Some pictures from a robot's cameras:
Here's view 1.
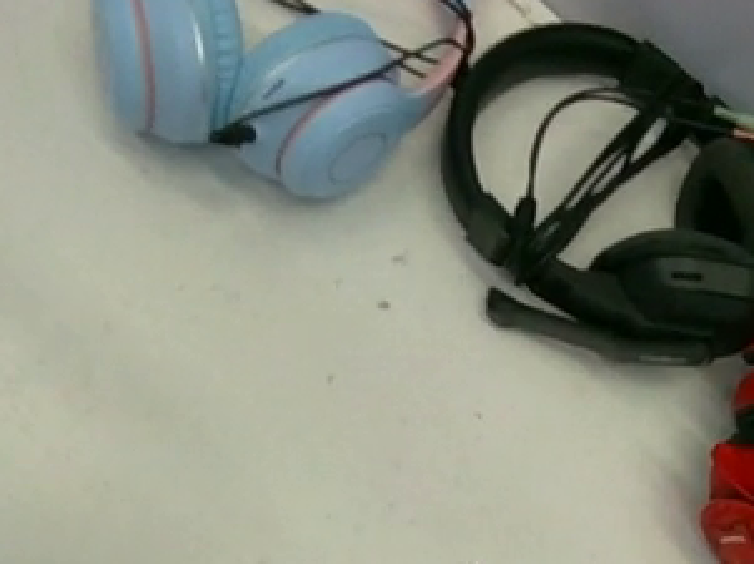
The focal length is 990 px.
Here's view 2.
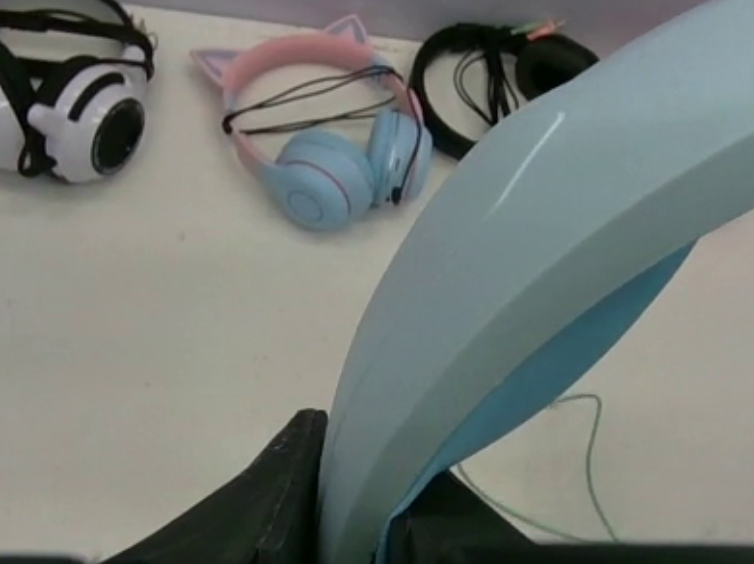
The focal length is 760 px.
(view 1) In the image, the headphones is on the right.
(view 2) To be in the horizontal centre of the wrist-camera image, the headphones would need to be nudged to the right.
